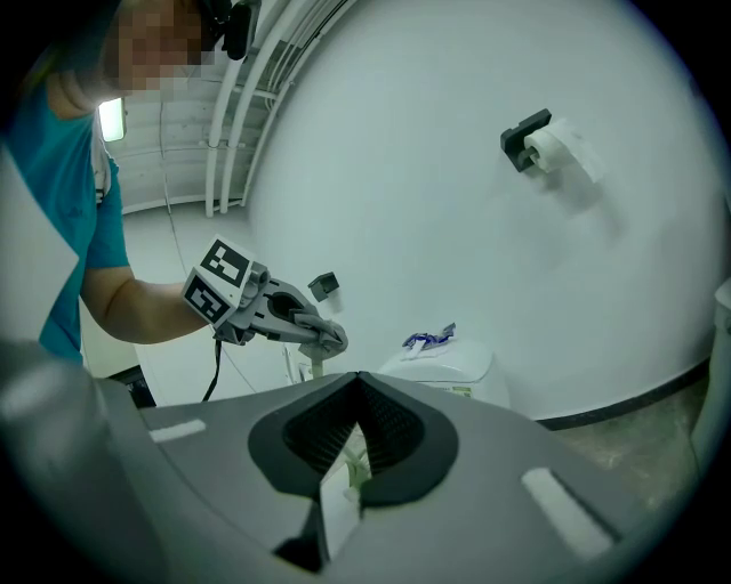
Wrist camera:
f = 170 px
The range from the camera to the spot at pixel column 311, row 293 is 1265 millimetres.
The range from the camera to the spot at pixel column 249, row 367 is 1438 millimetres.
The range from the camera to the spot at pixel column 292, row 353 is 1133 millimetres.
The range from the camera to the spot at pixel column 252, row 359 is 1484 millimetres.
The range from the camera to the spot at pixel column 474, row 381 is 316 millimetres.
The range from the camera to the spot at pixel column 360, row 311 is 959 millimetres.
